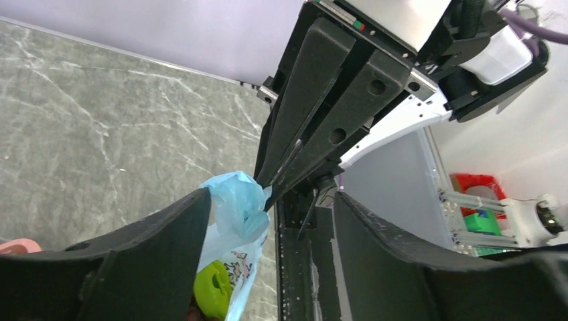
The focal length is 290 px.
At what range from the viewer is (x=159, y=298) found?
0.088m

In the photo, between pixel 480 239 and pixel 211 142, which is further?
pixel 480 239

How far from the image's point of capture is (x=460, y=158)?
1.823 meters

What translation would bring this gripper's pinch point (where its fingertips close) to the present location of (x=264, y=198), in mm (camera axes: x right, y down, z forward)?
(-5, 4, 19)

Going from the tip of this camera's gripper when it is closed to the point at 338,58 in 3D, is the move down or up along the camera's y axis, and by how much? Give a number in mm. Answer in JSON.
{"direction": "up", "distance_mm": 66}

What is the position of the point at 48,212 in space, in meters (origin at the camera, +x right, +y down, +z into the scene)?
(-0.342, 0.074, 0.417)

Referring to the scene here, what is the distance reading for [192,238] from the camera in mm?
119

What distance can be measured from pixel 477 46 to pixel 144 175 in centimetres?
49.5

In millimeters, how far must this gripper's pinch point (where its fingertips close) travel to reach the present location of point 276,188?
20

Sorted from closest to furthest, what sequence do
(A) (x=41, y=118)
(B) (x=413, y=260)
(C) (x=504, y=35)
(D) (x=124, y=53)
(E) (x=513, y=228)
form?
1. (B) (x=413, y=260)
2. (C) (x=504, y=35)
3. (A) (x=41, y=118)
4. (D) (x=124, y=53)
5. (E) (x=513, y=228)

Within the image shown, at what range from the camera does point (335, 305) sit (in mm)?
536

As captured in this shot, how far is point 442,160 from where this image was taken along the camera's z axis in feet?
3.002

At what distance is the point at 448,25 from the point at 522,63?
0.753 ft

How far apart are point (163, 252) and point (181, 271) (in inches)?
0.78

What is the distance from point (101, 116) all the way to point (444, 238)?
0.836 m

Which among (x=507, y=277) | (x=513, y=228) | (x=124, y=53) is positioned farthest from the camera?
(x=513, y=228)

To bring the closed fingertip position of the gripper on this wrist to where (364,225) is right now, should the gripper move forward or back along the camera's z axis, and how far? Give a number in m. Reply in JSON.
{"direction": "back", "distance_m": 0.054}

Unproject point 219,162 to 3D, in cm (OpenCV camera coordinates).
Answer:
(-12.7, 0.1, 57.4)

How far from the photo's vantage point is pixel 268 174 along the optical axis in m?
0.167

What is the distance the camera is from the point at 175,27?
0.600 meters

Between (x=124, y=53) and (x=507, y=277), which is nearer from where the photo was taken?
(x=507, y=277)

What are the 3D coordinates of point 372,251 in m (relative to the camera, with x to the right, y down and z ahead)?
(0.026, 0.026, 0.083)

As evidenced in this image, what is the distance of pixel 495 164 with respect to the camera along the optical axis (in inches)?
75.28

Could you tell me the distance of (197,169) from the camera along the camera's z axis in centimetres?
54.7

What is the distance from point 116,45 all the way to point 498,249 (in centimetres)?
112.9

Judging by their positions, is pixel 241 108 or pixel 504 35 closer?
pixel 504 35

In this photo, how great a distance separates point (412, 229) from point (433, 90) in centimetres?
65.4
